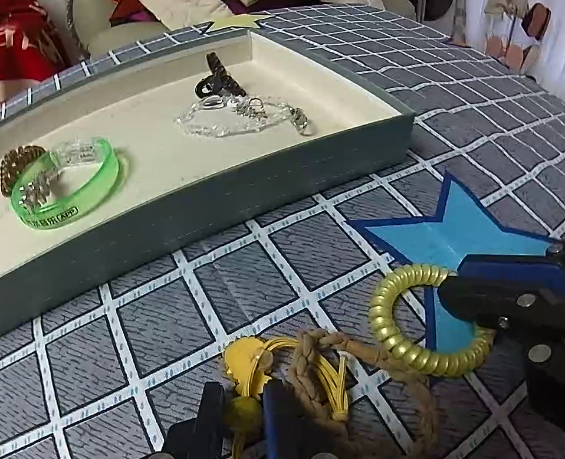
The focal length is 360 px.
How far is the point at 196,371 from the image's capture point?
0.129 meters

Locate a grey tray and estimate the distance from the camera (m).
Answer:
[180, 239], 0.167 m

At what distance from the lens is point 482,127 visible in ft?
0.854

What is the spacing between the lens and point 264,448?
10.9 cm

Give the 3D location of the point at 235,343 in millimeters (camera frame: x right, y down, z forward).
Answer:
(-18, 43, 134)

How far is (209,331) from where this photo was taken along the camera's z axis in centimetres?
14.1

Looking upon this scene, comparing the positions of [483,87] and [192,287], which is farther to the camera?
[483,87]

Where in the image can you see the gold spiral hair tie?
(412,350)

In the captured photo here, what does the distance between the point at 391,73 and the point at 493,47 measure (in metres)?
2.214

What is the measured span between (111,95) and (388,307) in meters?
0.290

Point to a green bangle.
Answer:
(70,187)

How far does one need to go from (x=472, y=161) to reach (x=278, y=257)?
6.23 inches

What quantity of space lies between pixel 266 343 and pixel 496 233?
0.141m

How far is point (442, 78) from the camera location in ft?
1.077

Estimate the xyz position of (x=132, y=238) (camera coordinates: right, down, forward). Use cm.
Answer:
(-6.5, 0.2, 15.1)

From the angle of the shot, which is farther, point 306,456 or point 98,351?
point 98,351

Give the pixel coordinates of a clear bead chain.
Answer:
[241, 117]

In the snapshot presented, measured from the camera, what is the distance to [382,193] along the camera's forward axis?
0.648 feet

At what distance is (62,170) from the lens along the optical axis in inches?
8.81

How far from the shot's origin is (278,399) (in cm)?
10.0

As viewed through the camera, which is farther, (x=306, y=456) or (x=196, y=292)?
(x=196, y=292)
